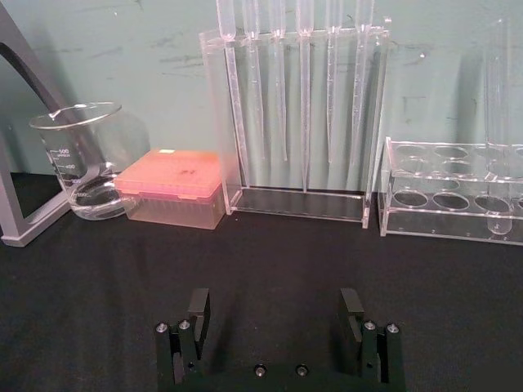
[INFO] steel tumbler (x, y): Not found.
